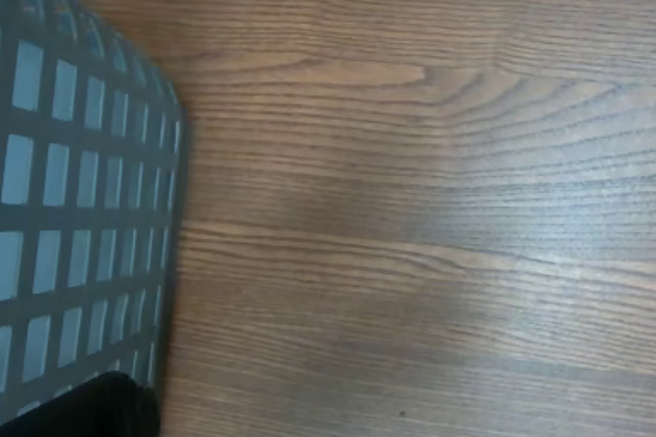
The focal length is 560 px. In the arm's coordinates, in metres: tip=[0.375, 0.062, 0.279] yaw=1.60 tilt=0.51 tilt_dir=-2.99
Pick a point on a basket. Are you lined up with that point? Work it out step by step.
Basket: at (14, 195)
Where the gripper would land: (435, 284)
Error right in the picture ≈ -0.157 m
Error up in the picture ≈ 0.045 m
Picture right, in the arm's axes = (cos(yaw), sin(yaw)) = (cos(1.60), sin(1.60)) = (-0.029, 1.000)
Picture up, in the arm's axes = (-sin(yaw), cos(yaw)) = (-1.000, -0.029)
Move = error right × picture right + error up × picture up = -0.157 × (-0.029, 1.000) + 0.045 × (-1.000, -0.029) = (-0.040, -0.158) m
Goal = tip + move = (0.375, 0.062) + (-0.040, -0.158) = (0.335, -0.096) m
Length of the move = √((-0.040)² + (-0.158)²) = 0.163 m
Lined up (within 0.02 m)? 0.163 ≥ 0.02, so no
